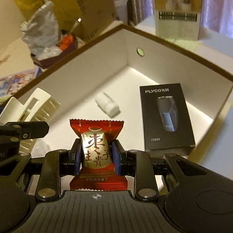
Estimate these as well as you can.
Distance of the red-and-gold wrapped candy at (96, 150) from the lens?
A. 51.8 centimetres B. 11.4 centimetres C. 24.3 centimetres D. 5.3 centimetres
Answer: B.
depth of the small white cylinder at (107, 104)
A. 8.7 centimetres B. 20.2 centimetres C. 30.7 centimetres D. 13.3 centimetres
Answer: C.
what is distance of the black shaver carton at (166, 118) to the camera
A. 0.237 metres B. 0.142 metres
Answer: A.
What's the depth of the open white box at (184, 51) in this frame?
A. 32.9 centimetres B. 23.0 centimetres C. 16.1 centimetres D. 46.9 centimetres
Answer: B.
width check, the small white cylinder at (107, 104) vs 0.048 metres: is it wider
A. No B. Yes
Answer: A.
